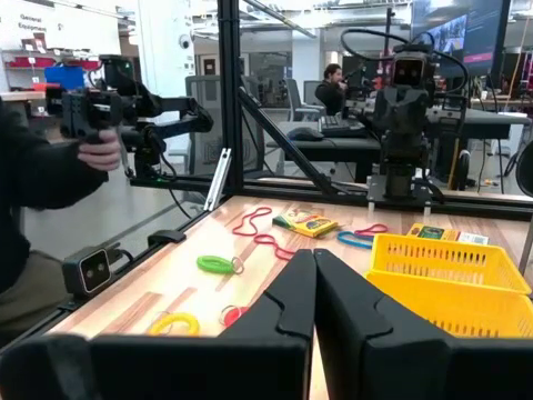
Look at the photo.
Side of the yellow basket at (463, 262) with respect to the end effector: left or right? Right.
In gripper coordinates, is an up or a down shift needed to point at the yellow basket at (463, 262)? Down.
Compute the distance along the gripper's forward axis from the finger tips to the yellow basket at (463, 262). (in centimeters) About 30.2 centimeters.
